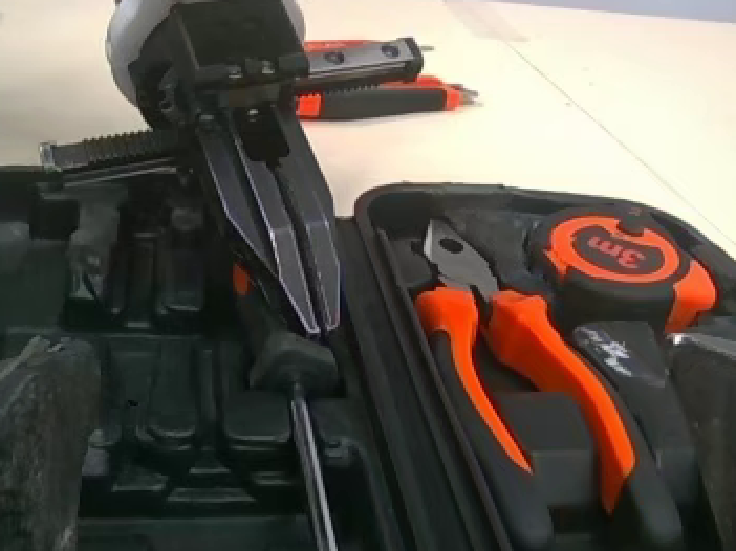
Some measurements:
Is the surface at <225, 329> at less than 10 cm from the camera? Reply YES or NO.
NO
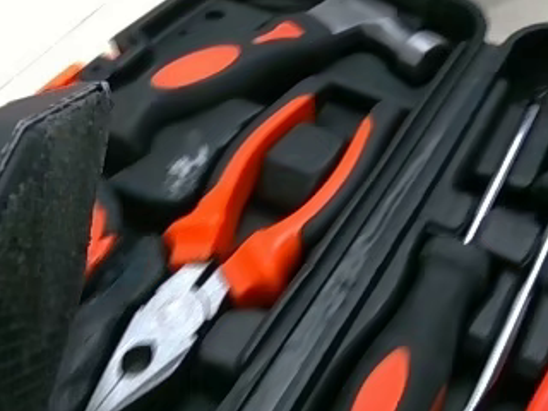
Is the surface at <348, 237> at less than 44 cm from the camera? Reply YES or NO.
YES
